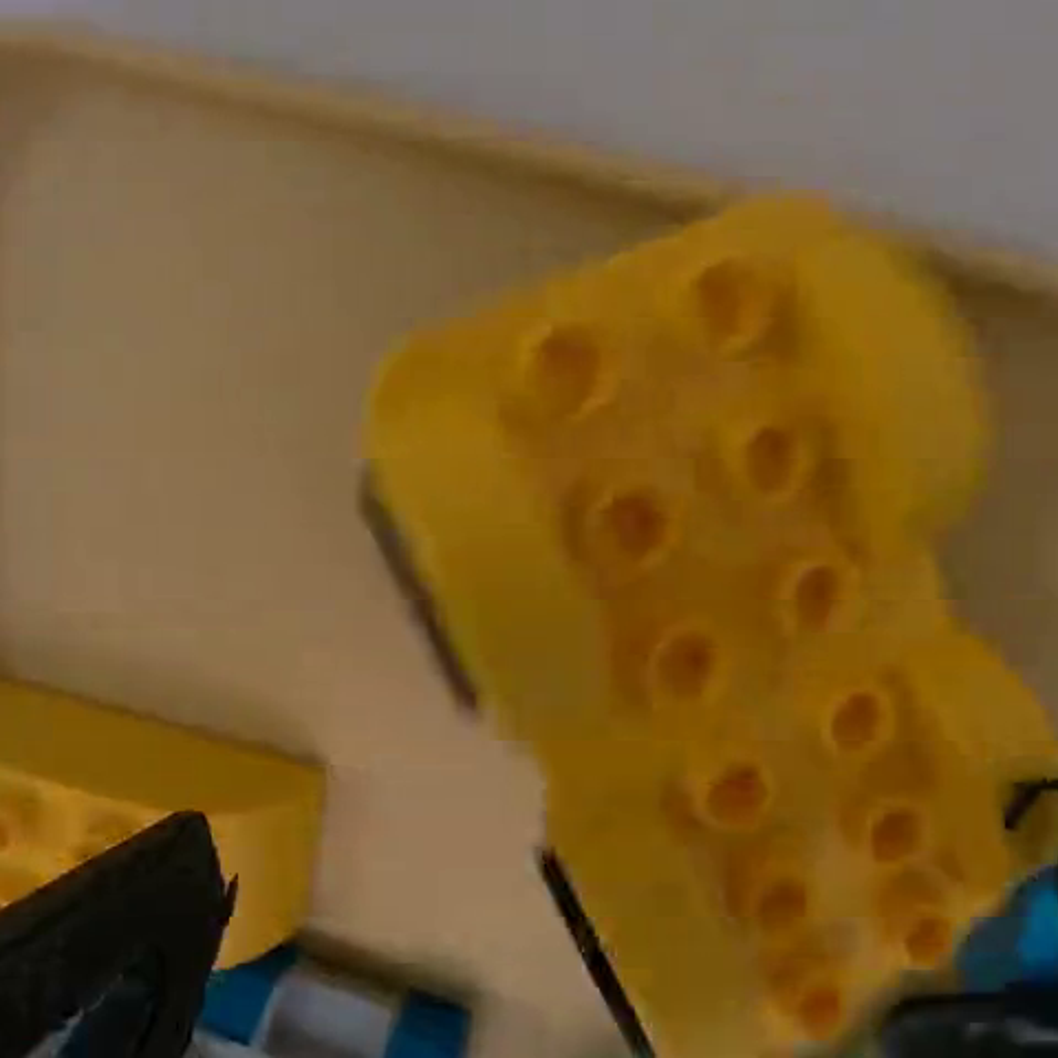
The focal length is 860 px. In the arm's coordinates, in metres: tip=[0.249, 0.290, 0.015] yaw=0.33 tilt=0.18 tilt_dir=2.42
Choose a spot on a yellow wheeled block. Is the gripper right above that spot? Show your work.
Yellow wheeled block: at (47, 776)
Going straight down, the gripper lands at: (640, 849)
Error right in the picture ≈ -0.090 m
Error up in the picture ≈ -0.010 m (measured parallel to the ground, though from here the point appears above the landing spot)
Picture right, in the arm's axes = (cos(yaw), sin(yaw)) = (cos(0.33), sin(0.33)) = (0.946, 0.324)
Picture up, in the arm's axes = (-sin(yaw), cos(yaw)) = (-0.324, 0.946)
Move = error right * picture right + error up * picture up = -0.090 * (0.946, 0.324) + (-0.010) * (-0.324, 0.946) = (-0.082, -0.039) m
Target = tip + move = (0.249, 0.290) + (-0.082, -0.039) = (0.167, 0.251) m
Length of the move = sqrt((-0.082)^2 + (-0.039)^2) = 0.091 m
Lined up (within 0.02 m)? 0.091 >= 0.02, so no
